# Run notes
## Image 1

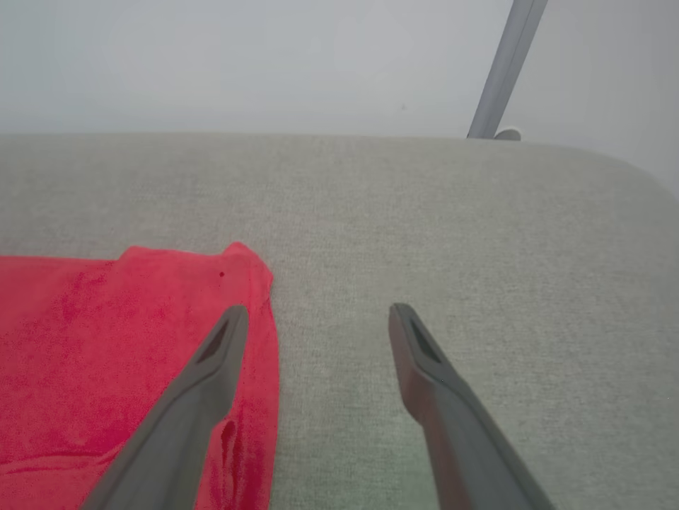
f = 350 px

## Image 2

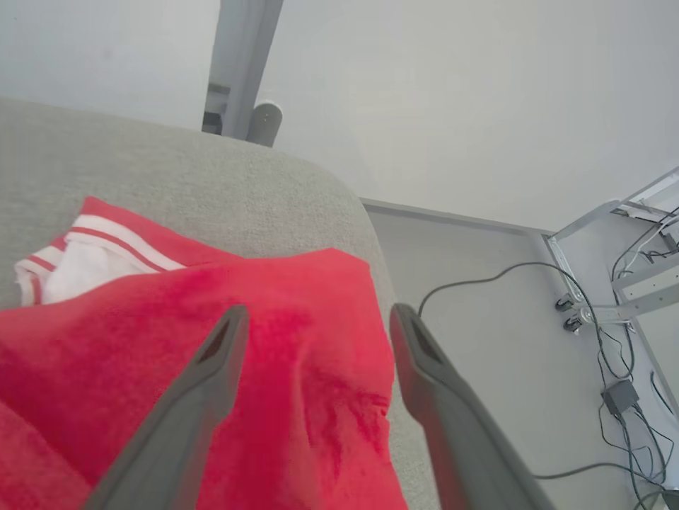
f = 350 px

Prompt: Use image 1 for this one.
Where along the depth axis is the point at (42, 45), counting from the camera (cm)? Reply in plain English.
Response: 40.4 centimetres, roughly.

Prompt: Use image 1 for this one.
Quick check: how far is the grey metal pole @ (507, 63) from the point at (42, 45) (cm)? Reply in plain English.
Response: They're about 62.2 centimetres apart.

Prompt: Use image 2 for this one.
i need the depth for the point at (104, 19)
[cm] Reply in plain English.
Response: I'd say 32.2 centimetres.

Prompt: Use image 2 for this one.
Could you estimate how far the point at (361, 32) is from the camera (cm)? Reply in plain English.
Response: 49.8 centimetres.

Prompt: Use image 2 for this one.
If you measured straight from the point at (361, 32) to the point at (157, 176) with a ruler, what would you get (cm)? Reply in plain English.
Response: Estimated: 38.7 centimetres.

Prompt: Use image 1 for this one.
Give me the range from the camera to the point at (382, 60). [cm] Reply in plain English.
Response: 45.9 centimetres.

